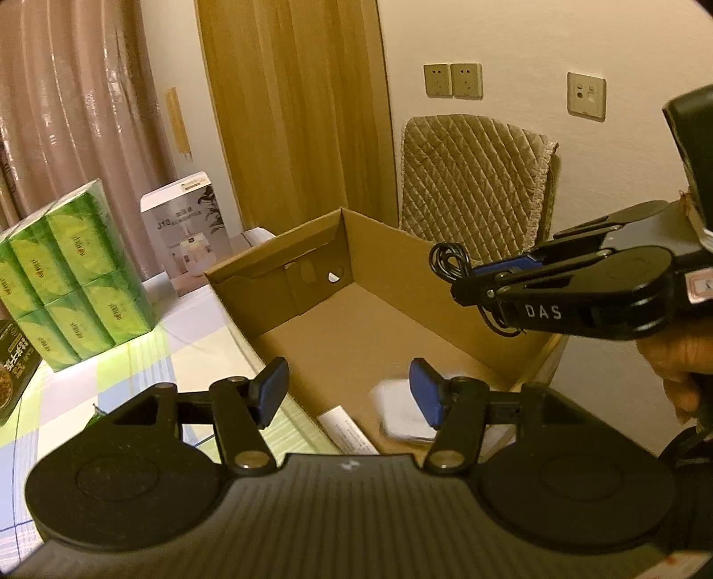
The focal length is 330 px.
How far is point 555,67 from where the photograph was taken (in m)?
0.46

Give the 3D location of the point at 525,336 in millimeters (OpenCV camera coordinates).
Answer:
(168, 50, 288)

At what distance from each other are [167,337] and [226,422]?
1.560 feet

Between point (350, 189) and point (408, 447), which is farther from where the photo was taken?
point (350, 189)

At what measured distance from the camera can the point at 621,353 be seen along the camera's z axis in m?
0.60

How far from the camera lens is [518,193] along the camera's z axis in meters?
0.61

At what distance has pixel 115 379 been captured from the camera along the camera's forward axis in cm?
39.9

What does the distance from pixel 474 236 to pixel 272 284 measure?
0.53 metres

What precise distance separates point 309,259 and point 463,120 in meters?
0.51

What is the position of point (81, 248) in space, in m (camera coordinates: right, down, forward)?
(-0.391, -0.052, 0.365)

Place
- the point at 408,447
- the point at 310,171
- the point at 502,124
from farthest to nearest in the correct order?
the point at 310,171, the point at 502,124, the point at 408,447

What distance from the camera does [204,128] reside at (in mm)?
670

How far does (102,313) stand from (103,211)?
16.4 cm

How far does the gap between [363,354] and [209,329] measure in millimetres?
243

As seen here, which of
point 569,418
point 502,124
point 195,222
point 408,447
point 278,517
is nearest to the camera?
point 278,517

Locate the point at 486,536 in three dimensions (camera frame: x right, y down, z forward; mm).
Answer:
(22, 40, 39)

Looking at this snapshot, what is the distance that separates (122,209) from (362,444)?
137.4cm

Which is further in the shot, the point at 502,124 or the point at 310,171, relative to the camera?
the point at 310,171

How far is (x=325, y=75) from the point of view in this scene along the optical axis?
69.5 cm

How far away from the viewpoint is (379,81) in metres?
0.80

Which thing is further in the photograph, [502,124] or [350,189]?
[350,189]

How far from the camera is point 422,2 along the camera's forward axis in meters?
0.59

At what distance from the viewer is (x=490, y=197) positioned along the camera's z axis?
67.8 centimetres
